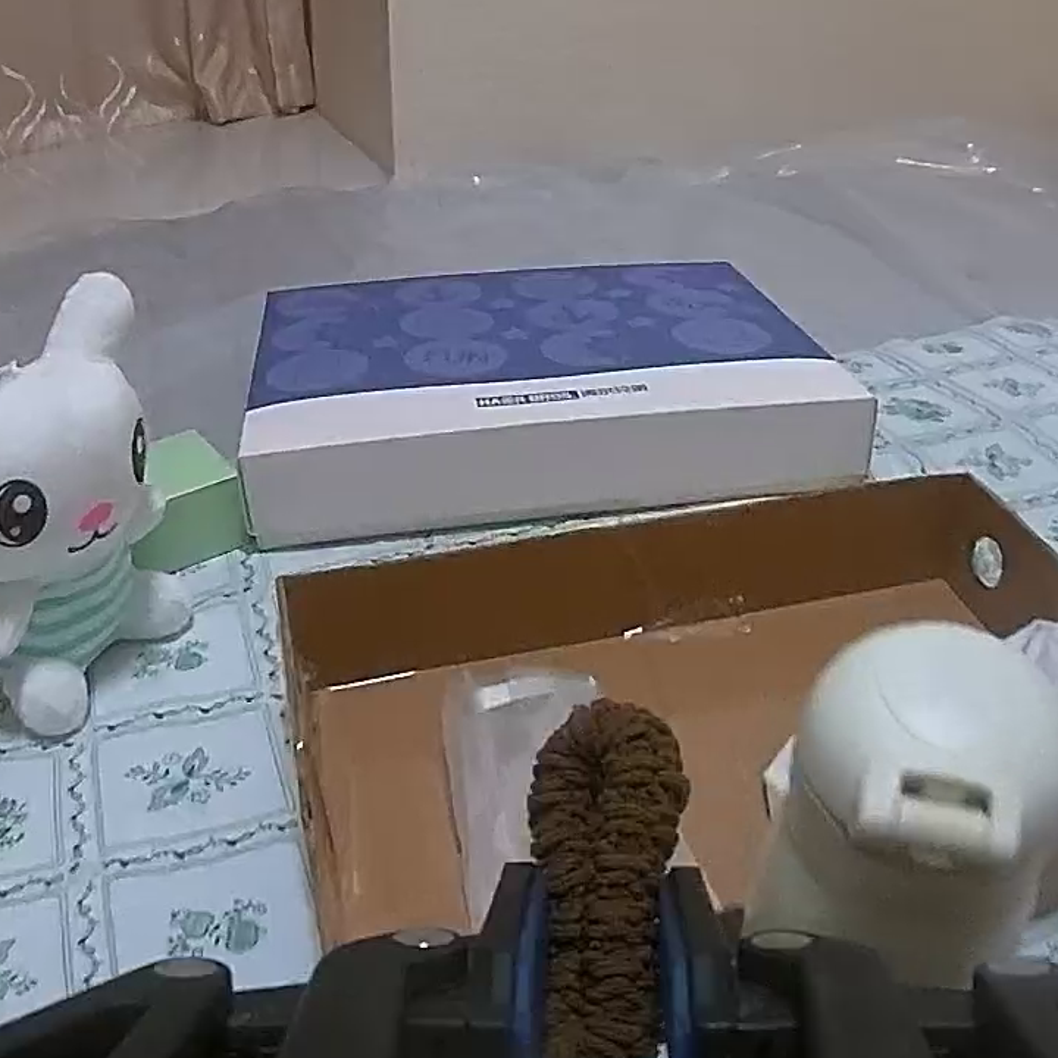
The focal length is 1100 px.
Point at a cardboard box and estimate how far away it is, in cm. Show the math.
Location: (607, 385)
Opposite edges: (244, 422), (835, 360)
Size in the image = sqrt((835 - 244)^2 + (422 - 360)^2) = 594 px
True size ≈ 35.0 cm
Distance = focal length * true size / size in the image = 1100 * 35.0 / 594 = 64.8 cm
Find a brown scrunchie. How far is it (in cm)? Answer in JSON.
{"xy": [607, 778], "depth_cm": 13.4}
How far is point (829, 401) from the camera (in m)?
0.60
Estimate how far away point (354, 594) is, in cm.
45.8
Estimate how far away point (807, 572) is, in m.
0.53
